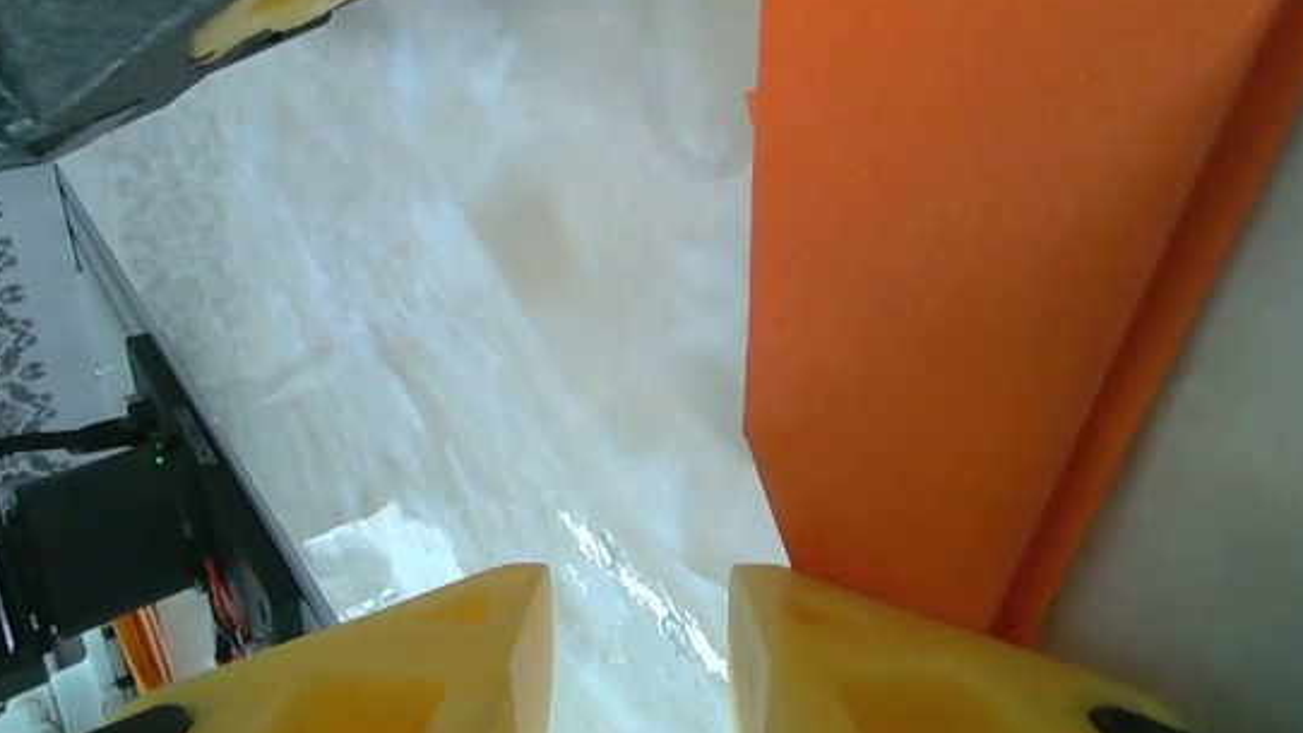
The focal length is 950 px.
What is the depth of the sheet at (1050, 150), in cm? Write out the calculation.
True span ≈ 3.9 cm
Edges: (755, 146), (1274, 154)
Span in pixels = √((1274 − 755)² + (154 − 146)²) = 519 px
Depth = focal length × true span ÷ span in pixels = 950 × 3.9 ÷ 519 = 7.1 cm
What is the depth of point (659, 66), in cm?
10.1
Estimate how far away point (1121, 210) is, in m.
0.062
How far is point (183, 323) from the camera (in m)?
0.360
